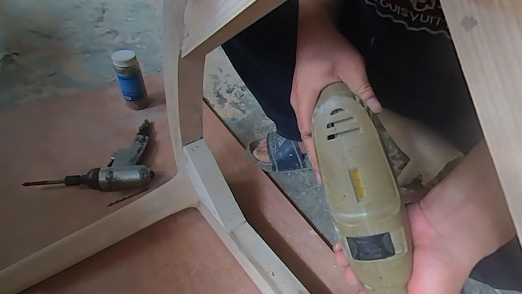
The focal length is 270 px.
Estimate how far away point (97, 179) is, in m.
0.54
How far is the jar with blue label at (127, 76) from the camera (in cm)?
66.9
